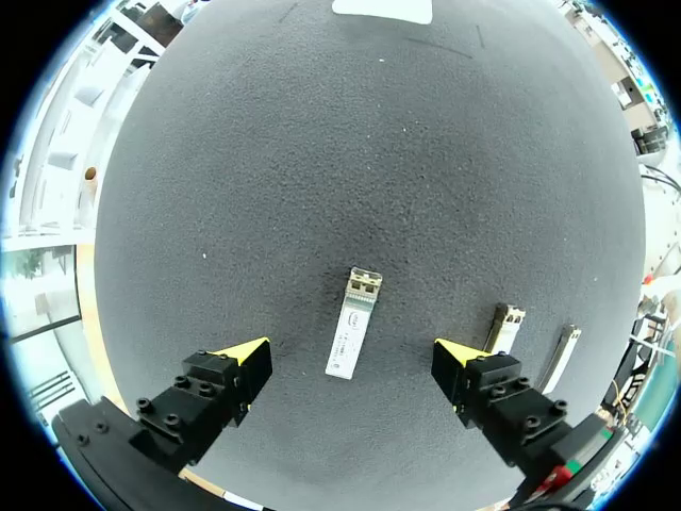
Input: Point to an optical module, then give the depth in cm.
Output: column 353, row 338, 10.3 cm
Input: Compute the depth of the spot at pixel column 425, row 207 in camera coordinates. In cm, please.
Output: 10.4 cm
